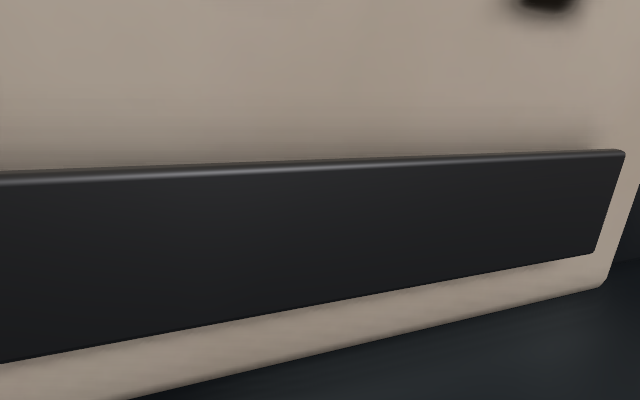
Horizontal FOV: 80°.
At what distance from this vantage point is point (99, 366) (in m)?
0.246

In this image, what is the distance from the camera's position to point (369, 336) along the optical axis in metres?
0.329

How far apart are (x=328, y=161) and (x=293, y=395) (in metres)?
0.180

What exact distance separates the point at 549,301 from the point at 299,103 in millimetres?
373

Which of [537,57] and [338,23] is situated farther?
[537,57]

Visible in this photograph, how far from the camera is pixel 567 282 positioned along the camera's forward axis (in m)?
0.414

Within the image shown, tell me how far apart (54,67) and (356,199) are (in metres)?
0.173

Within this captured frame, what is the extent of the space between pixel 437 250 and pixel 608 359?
21.2cm

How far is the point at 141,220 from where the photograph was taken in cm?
19.6

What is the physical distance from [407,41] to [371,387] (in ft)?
0.835

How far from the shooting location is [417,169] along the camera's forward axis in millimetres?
251

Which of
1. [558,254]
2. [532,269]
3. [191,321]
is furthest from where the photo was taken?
[532,269]

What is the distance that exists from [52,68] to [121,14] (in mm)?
42

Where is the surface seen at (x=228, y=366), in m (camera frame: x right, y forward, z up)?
(-0.067, 0.283, -0.123)

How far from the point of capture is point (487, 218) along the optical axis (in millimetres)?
291

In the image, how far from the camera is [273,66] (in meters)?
0.225

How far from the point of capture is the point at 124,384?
10.09 inches

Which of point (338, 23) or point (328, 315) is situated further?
point (328, 315)

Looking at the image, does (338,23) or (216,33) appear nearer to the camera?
(216,33)

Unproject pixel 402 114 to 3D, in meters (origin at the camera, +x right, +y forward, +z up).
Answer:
(0.057, 0.268, 0.060)

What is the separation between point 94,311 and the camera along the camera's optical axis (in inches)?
7.97

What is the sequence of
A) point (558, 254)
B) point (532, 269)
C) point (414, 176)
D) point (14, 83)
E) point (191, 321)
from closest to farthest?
point (14, 83), point (191, 321), point (414, 176), point (558, 254), point (532, 269)

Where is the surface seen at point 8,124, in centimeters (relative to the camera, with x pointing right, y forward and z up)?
(-15.1, 18.7, 3.7)
